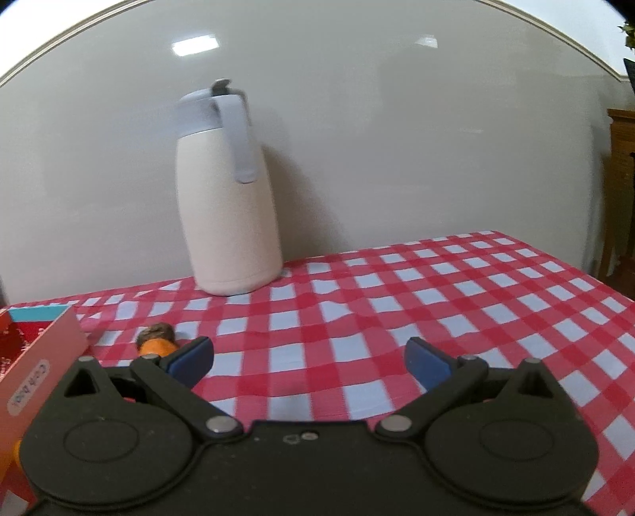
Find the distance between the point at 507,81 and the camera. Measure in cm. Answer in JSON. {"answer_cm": 43.3}
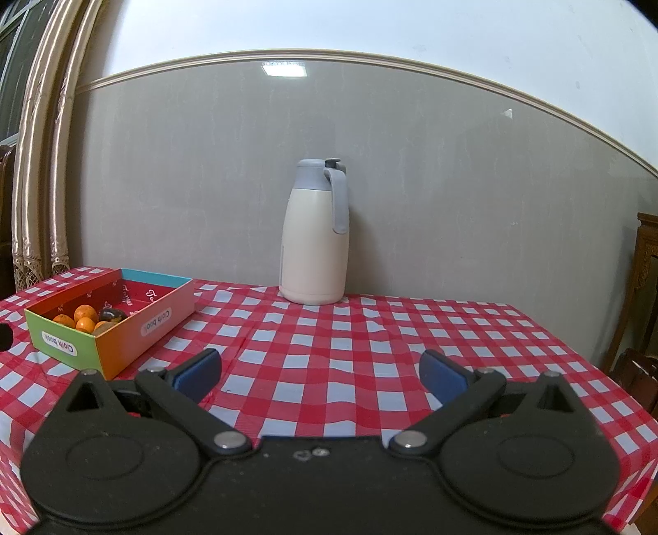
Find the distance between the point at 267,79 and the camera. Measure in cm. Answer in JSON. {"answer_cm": 58.7}
